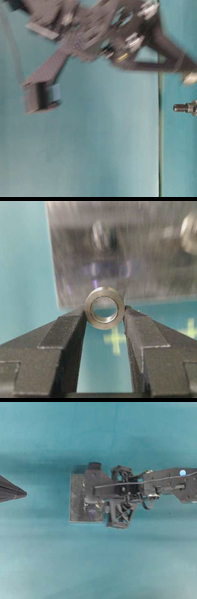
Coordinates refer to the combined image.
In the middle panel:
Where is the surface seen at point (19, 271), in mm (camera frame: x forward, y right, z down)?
(252, -74, -26)

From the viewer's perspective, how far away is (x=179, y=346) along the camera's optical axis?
9.0 centimetres

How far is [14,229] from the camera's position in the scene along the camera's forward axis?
0.811 feet

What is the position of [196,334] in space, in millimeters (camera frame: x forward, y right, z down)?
(253, 94, 34)

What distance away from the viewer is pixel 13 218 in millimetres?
246

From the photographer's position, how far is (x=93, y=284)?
0.742 feet

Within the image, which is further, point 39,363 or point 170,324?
point 170,324

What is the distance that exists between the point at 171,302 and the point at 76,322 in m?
0.150

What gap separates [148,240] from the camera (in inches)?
8.69

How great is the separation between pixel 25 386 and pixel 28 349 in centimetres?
1.4

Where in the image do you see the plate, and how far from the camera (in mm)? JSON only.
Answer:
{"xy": [142, 255], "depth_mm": 222}

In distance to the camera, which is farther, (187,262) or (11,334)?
(11,334)

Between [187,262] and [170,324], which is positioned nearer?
[187,262]

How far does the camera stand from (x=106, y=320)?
0.494 ft

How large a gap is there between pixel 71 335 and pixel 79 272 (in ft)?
0.395

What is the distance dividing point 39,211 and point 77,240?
52mm

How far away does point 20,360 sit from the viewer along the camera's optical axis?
8.2cm

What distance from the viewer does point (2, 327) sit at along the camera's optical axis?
259 mm

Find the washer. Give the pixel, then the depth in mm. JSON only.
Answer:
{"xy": [104, 307], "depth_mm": 233}
